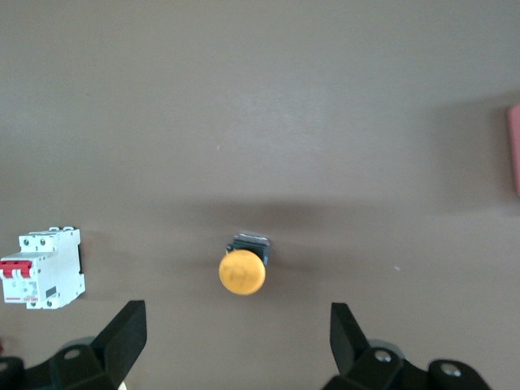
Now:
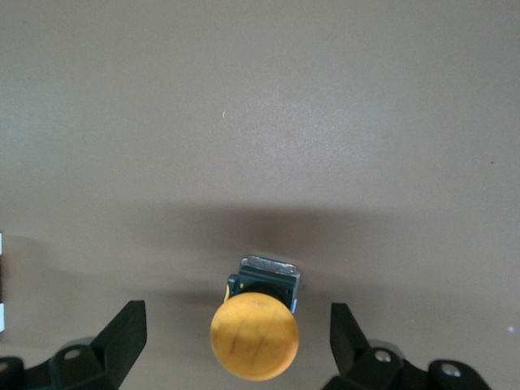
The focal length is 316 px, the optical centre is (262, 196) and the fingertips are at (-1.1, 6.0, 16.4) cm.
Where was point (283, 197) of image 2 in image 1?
[258, 196]
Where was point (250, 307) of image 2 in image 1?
[239, 257]
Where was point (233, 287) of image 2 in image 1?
[230, 250]
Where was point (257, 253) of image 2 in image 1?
[244, 232]
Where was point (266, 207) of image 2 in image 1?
[248, 203]
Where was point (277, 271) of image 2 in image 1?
[256, 242]
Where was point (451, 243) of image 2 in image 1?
[361, 220]
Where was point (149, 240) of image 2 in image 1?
[175, 227]
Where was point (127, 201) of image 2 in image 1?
[159, 204]
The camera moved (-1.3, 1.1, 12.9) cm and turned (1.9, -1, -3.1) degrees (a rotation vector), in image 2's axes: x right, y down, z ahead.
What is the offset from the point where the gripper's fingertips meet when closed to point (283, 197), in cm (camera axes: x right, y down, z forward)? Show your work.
Match in image 1: (258, 196)
Lens distortion: small
Without the rotation = (258, 196) rotated by (-1.9, 1, 3.1) degrees = (263, 206)
Disparity in x = 263 − 283 = -20 px
Pixels from centre = 263 − 262 = 1 px
Depth = (focal length × move right − pixels from centre × move ahead) / disparity = (316 × (-1.3) − 1 × 12.9) / (-20) = (-410.8 − 12.9) / (-20) = -423.7 / (-20) = 21.2 cm
Right of the camera = (x − centre x) × depth / focal length = (283 − 262) × 21.2 / 316 = 1.4 cm
Down from the camera = (y − centre y) × depth / focal length = (197 − 196) × 21.2 / 316 = 0.1 cm
From the fingertips = (right, down, depth) − fingertips = (1.4, 0.1, 21.2) − (-1.1, 6.0, 16.4) = (2.5, -5.9, 4.8) cm
If I closed now, would that point be between the fingertips? no
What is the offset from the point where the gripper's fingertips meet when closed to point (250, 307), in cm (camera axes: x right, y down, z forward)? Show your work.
Match in image 1: (239, 257)
Lens distortion: small
Without the rotation = (239, 257) rotated by (-1.9, 1, 3.1) degrees = (241, 267)
Disparity in y = 267 − 307 = -40 px
Pixels from centre = 267 − 196 = 71 px
Depth = (focal length × move down − pixels from centre × move ahead) / disparity = (316 × 1.1 − 71 × 12.9) / (-40) = (347.6 − 915.9) / (-40) = -568.3 / (-40) = 14.2 cm
Right of the camera = (x − centre x) × depth / focal length = (250 − 262) × 14.2 / 316 = -0.5 cm
Down from the camera = (y − centre y) × depth / focal length = (307 − 196) × 14.2 / 316 = 5.0 cm
From the fingertips = (right, down, depth) − fingertips = (-0.5, 5.0, 14.2) − (-1.1, 6.0, 16.4) = (0.6, -1.0, -2.2) cm
If I closed now, would that point be between the fingertips? maybe
